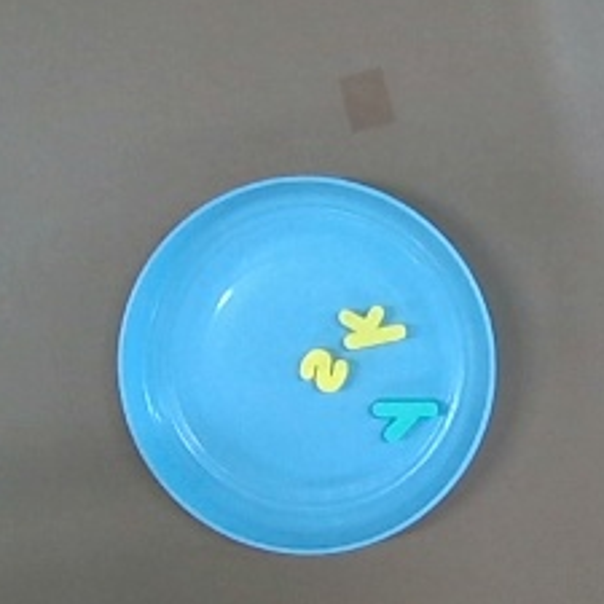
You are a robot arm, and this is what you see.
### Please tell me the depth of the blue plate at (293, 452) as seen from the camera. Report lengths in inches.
22.1 in.

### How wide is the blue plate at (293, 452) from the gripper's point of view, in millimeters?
196 mm.

